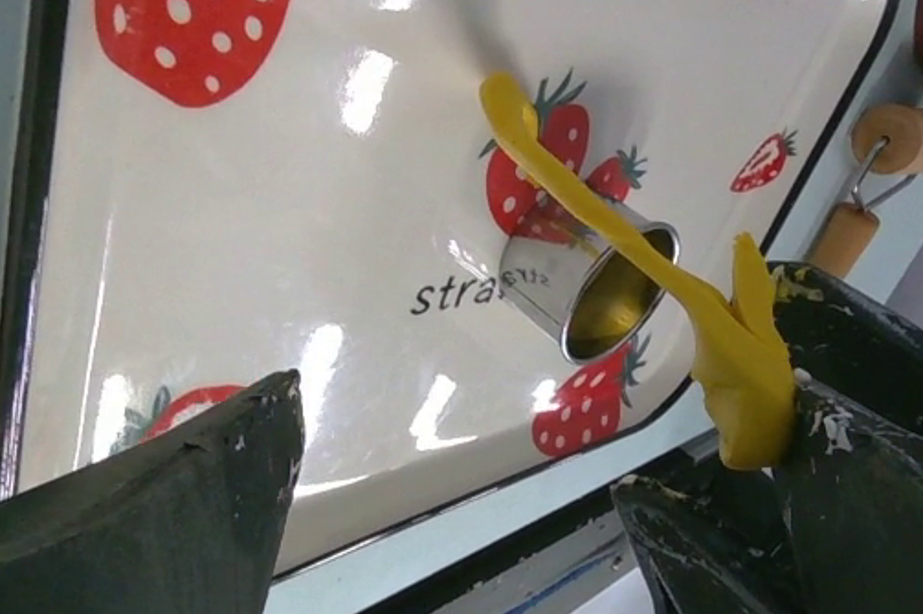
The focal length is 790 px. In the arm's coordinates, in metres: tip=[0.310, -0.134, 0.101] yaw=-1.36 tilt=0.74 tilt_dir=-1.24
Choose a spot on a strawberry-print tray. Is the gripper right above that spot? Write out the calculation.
Strawberry-print tray: at (307, 120)
Where the gripper would land: (289, 173)
Offset right in the image ~ 0.008 m
Offset up in the image ~ 0.013 m
Image right, in the arm's axes = (cos(yaw), sin(yaw)) = (cos(-1.36), sin(-1.36)) = (0.209, -0.978)
Image up, in the arm's axes = (-sin(yaw), cos(yaw)) = (0.978, 0.209)
Move = offset right * image right + offset up * image up = 0.008 * (0.209, -0.978) + 0.013 * (0.978, 0.209) = (0.014, -0.005) m
New position = tip + move = (0.310, -0.134) + (0.014, -0.005) = (0.324, -0.139) m
Length of the move = sqrt(0.014**2 + (-0.005)**2) = 0.015 m
Lined up (within 0.02 m)? 0.015 < 0.02, so yes
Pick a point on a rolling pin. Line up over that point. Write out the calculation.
Rolling pin: at (911, 140)
Where the gripper would land: (289, 173)
Offset right in the image ~ 0.339 m
Offset up in the image ~ -0.136 m (as if seen from straight overhead; perspective puts the point's pixel above the landing spot)
Image right, in the arm's axes = (cos(yaw), sin(yaw)) = (cos(-1.36), sin(-1.36)) = (0.209, -0.978)
Image up, in the arm's axes = (-sin(yaw), cos(yaw)) = (0.978, 0.209)
Move = offset right * image right + offset up * image up = 0.339 * (0.209, -0.978) + (-0.136) * (0.978, 0.209) = (-0.062, -0.360) m
New position = tip + move = (0.310, -0.134) + (-0.062, -0.360) = (0.248, -0.494) m
Length of the move = sqrt((-0.062)**2 + (-0.360)**2) = 0.365 m
Lined up before the move (within 0.02 m)? 0.365 >= 0.02, so no
